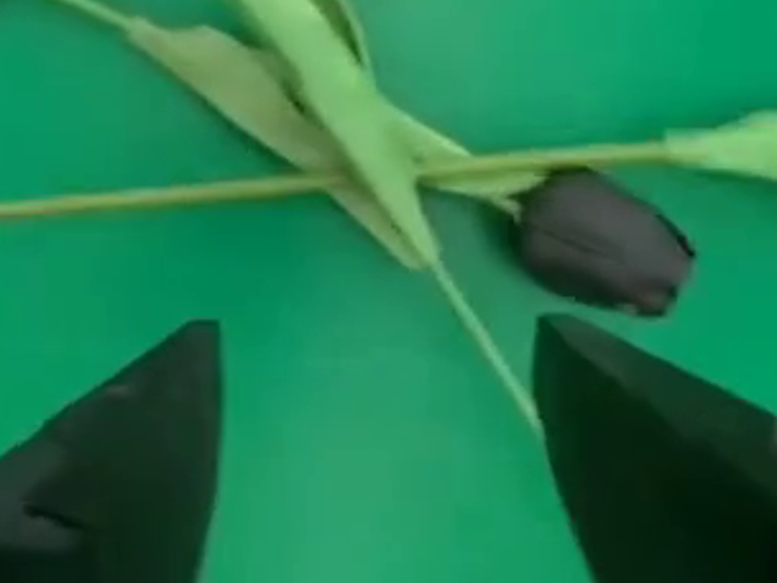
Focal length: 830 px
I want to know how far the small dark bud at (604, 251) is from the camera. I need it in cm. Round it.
I'd estimate 21 cm.

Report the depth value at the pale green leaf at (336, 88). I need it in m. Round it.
0.21 m.

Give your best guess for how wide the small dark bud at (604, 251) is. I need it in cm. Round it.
Close to 3 cm.

